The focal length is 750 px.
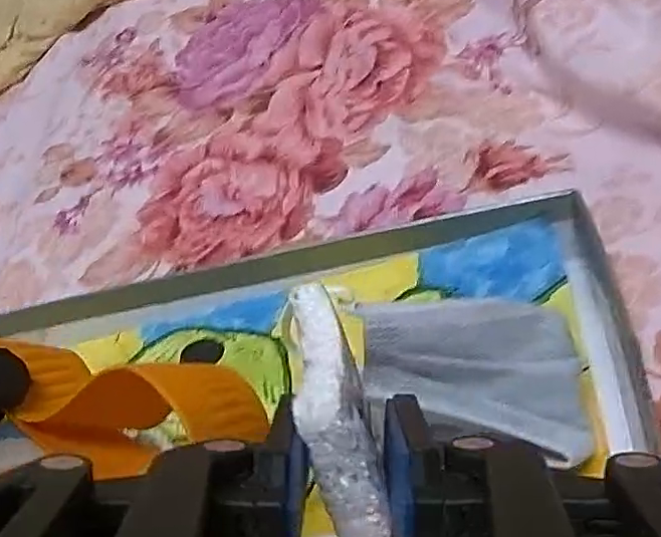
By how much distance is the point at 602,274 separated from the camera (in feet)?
0.91

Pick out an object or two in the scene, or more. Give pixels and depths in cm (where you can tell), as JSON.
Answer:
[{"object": "band", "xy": [135, 405]}, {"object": "folded grey cloth", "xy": [476, 369], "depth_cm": 24.3}, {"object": "box", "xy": [612, 314]}, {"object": "grey-white sock", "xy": [336, 420]}]

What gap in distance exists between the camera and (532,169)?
38.8cm

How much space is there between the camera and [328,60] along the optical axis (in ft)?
1.73

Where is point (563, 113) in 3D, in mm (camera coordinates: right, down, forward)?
(136, -90, 414)

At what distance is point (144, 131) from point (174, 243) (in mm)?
132

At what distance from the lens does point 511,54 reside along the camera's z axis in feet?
1.54

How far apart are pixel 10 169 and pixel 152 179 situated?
0.16m

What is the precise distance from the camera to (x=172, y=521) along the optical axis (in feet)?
0.25

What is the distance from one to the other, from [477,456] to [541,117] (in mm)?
358

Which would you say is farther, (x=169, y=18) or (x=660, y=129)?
(x=169, y=18)

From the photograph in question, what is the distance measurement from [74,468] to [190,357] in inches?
11.03

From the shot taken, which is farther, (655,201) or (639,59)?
(639,59)

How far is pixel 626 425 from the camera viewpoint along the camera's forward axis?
9.33 inches

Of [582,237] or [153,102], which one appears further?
[153,102]

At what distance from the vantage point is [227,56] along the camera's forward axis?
0.58m

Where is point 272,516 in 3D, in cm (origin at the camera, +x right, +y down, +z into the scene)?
(-0.7, 3.2, 9.1)

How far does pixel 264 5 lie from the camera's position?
0.59m
